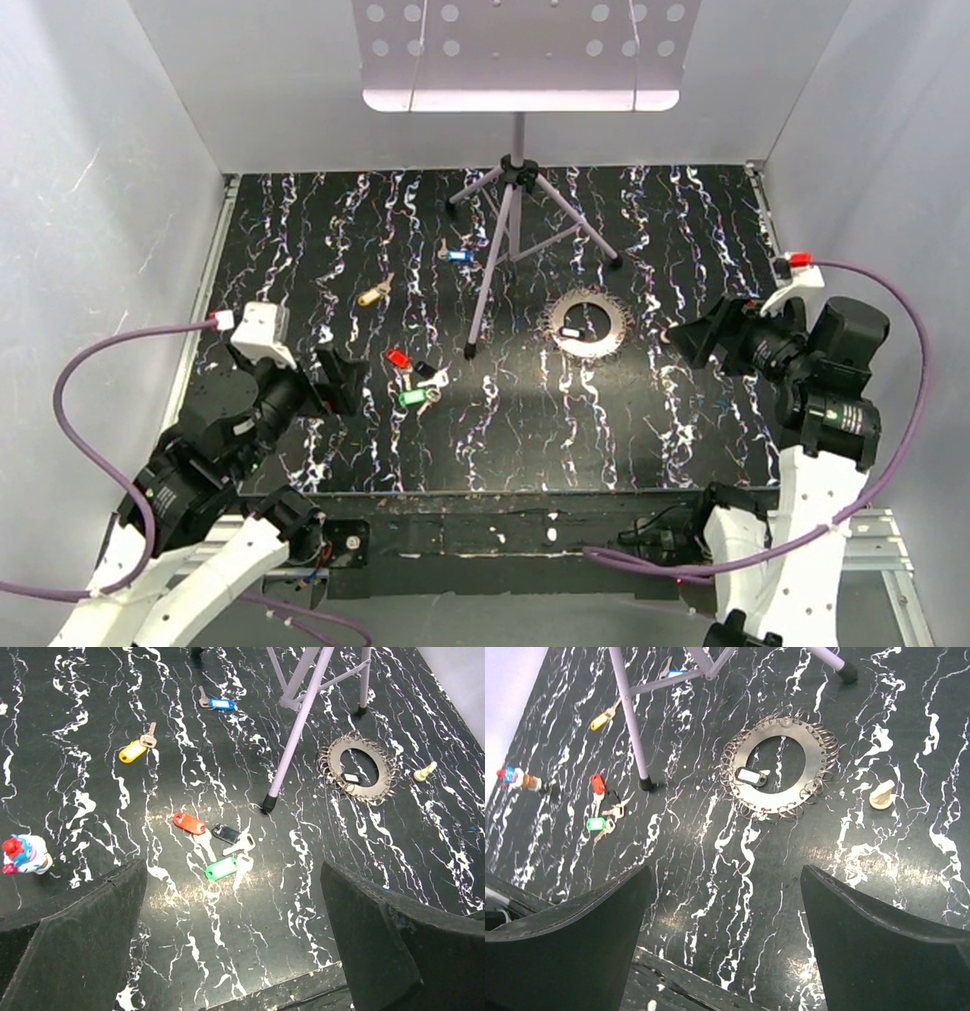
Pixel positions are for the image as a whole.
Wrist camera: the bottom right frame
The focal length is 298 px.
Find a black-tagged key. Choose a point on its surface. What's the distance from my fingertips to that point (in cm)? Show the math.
Where the fingertips would meet: at (724, 871), depth: about 14.9 cm
Black-tagged key: at (747, 775), depth: about 42.8 cm
Ahead = object depth - fingertip depth = 42.8 - 14.9 = 27.9 cm
Right of the fingertips: about 3.1 cm
Down from the fingertips: about -10.0 cm
Straight-line distance = sqrt(ahead^2 + right^2 + down^2) = sqrt(27.9^2 + 3.1^2 + (-10.0)^2) = 29.8 cm
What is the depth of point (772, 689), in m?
0.452
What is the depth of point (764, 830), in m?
0.402
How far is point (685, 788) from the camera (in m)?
0.477
